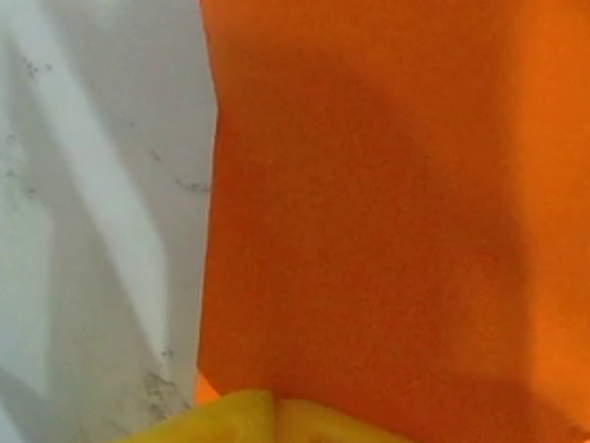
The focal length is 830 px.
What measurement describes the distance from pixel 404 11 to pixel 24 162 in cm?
7.0

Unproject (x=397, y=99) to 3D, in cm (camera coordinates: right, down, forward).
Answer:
(0.9, -1.1, 7.1)

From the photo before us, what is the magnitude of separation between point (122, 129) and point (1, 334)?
2.25 inches

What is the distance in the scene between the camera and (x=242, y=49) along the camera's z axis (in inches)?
3.15

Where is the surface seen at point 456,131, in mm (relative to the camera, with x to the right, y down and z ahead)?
(13, -8, 68)

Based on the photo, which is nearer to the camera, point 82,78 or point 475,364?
point 475,364

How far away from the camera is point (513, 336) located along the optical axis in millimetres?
71

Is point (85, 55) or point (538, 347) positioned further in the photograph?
point (85, 55)

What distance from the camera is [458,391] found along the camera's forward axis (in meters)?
0.077

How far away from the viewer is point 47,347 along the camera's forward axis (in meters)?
0.130

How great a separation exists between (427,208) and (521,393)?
0.017 meters

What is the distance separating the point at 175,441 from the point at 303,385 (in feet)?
0.052

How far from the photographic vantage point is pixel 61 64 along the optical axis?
0.104 metres

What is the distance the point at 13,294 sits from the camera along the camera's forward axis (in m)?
0.133

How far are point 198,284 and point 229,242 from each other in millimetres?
11

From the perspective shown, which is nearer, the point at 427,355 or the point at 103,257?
the point at 427,355

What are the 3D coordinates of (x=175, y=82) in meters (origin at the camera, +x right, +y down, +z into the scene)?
(-0.013, -0.016, 0.091)

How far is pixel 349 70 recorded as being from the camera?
0.073 m

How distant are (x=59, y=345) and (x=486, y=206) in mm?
81

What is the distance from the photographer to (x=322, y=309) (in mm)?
84

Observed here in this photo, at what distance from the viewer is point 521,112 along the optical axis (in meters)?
0.064
